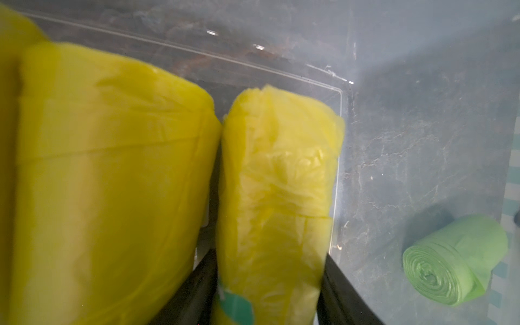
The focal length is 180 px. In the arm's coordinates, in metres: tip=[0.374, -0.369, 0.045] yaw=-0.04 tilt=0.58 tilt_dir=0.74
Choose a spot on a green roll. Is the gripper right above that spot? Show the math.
Green roll: pixel (450, 262)
Where the gripper would land: (262, 261)
Error right in the picture ≈ 0.188 m
Error up in the picture ≈ -0.046 m
Picture right, in the arm's axes = (cos(yaw), sin(yaw)) = (cos(-0.04), sin(-0.04)) = (0.999, -0.040)
Picture up, in the arm's axes = (-sin(yaw), cos(yaw)) = (0.040, 0.999)
Move = error right × picture right + error up × picture up = 0.188 × (0.999, -0.040) + (-0.046) × (0.040, 0.999) = (0.186, -0.053) m
Goal = tip + move = (0.374, -0.369) + (0.186, -0.053) = (0.560, -0.422) m
Length of the move = √(0.186² + (-0.053)²) = 0.193 m
Lined up (within 0.02 m)? 0.193 ≥ 0.02, so no
